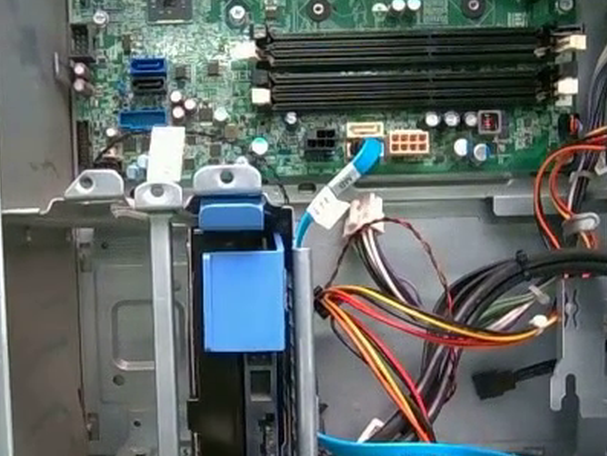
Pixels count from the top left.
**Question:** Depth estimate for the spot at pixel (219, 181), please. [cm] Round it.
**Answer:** 15

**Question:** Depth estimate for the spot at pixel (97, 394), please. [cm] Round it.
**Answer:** 30

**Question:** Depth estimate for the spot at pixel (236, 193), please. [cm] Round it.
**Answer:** 15

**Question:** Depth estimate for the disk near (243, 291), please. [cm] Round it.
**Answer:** 16

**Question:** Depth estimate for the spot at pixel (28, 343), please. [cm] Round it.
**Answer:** 22

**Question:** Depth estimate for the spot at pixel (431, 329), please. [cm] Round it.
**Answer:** 24

